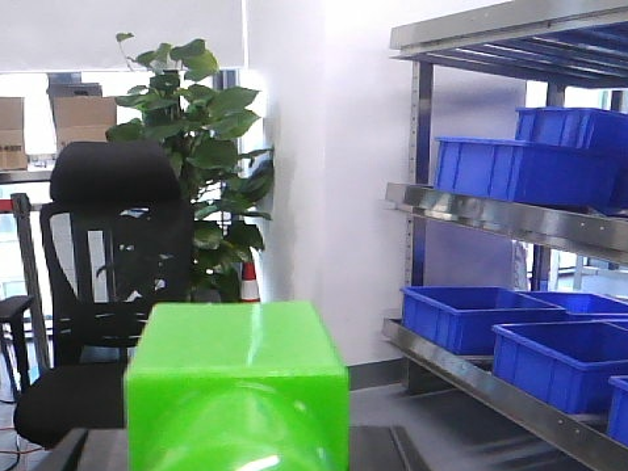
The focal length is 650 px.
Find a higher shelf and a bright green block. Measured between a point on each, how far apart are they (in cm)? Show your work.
Higher shelf: pixel (490, 209), depth ≈ 182.8 cm
Bright green block: pixel (238, 461), depth ≈ 7.6 cm
Difference in the image plane ≈ 77.8 cm
Depth difference = 182.8 - 7.6 = 175.2 cm
Total distance = sqrt(difference in the image plane^2 + depth difference^2) = sqrt(77.8^2 + 175.2^2) = 191.7 cm
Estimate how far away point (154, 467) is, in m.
0.080
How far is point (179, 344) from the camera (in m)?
0.097
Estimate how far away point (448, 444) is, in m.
2.166
